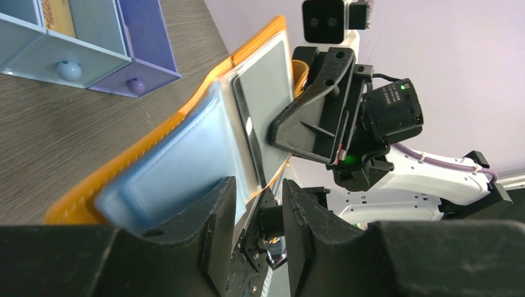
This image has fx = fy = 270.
To grasp the blue sleeve near (x=179, y=167), the jaws have to slide left.
The approach-axis offset between the TCP and the grey sleeve near (x=267, y=86) is 0.051 m.
Measured left/right from the fingertips, the grey sleeve near (x=267, y=86) sits 0.006 m to the right.
